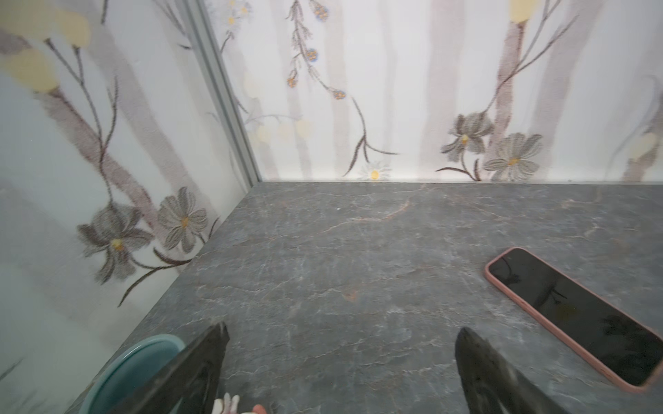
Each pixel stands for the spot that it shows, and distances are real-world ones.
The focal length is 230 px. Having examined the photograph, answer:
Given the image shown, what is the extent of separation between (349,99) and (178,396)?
1.596 feet

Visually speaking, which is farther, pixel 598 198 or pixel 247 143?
pixel 247 143

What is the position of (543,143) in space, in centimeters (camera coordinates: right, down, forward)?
(40.2, -11.2, 45.7)

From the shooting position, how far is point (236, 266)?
1.229 ft

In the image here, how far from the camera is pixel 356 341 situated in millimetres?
265

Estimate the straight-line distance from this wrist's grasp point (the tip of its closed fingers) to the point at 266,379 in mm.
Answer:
211

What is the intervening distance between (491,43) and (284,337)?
532 mm

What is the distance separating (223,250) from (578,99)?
2.215 feet

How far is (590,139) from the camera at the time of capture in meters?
0.44

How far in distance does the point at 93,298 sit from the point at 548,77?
30.08 inches

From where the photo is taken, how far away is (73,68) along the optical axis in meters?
0.28

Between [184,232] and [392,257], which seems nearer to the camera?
[392,257]

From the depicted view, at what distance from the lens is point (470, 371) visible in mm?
77

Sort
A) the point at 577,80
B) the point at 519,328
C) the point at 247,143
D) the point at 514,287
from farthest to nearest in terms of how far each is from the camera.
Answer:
1. the point at 247,143
2. the point at 577,80
3. the point at 514,287
4. the point at 519,328

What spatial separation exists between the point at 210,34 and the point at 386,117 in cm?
37.2

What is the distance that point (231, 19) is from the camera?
16.98 inches

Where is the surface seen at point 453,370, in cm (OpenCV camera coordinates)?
(11.5, 15.7, 23.4)

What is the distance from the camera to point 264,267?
1.202ft

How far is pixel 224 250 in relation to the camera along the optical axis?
404 mm

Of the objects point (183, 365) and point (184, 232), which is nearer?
point (183, 365)

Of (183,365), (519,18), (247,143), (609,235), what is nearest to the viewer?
(183,365)

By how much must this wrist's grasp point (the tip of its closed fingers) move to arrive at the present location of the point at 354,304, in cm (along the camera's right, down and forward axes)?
(2.0, 7.0, 20.6)

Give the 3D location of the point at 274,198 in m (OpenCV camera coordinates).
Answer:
(-0.143, -0.011, 0.515)

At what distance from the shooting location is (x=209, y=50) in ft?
1.47

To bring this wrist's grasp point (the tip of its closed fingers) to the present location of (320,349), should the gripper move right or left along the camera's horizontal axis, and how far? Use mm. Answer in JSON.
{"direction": "left", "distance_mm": 21}

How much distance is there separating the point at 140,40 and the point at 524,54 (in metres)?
0.62

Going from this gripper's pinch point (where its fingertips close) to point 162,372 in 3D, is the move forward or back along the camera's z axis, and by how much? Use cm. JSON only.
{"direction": "back", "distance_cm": 2.4}
